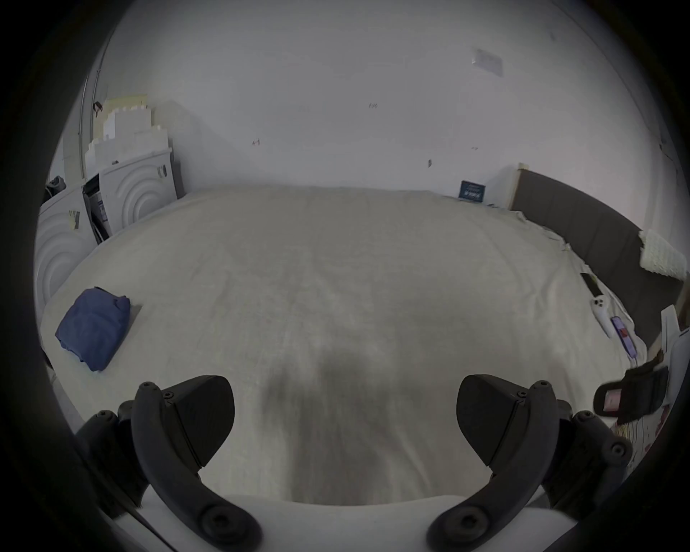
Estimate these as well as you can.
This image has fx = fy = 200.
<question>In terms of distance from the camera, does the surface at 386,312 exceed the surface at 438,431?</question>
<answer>yep</answer>
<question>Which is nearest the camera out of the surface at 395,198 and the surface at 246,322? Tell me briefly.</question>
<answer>the surface at 246,322</answer>
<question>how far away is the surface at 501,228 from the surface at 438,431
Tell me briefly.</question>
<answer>About 0.765 meters, straight-line.</answer>
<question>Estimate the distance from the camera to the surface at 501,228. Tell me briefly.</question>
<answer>I'd estimate 0.617 meters.</answer>
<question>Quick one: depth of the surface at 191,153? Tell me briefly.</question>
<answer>The depth is 0.917 meters.</answer>
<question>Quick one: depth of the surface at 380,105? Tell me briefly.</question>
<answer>About 0.797 meters.</answer>
